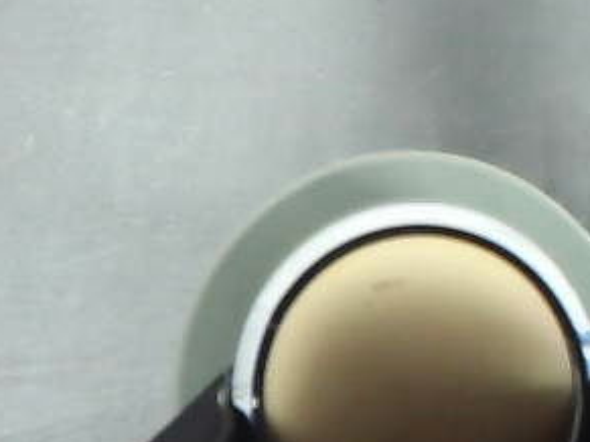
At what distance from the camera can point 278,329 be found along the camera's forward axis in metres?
0.112

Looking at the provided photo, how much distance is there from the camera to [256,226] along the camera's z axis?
133mm

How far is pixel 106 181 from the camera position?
19.11 inches

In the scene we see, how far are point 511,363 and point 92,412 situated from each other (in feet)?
1.260

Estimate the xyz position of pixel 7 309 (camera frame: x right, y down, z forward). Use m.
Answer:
(-0.137, 0.042, 0.477)

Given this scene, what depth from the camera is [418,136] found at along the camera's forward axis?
1.536 ft

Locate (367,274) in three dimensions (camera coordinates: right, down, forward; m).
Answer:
(0.009, 0.007, 0.112)

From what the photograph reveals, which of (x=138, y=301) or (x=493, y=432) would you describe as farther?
(x=138, y=301)

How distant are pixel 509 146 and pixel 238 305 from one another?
1.164 ft

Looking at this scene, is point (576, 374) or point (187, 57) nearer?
point (576, 374)

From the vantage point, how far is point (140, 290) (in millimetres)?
473

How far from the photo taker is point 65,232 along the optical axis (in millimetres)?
480

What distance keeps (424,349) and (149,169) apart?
1.274 feet

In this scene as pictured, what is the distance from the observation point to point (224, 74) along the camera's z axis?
49.2 centimetres

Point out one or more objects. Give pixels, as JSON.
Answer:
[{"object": "glass lid", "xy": [169, 84]}]

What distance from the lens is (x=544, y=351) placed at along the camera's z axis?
108 millimetres

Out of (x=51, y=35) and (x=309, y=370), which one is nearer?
(x=309, y=370)

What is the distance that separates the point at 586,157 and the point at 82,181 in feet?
0.840
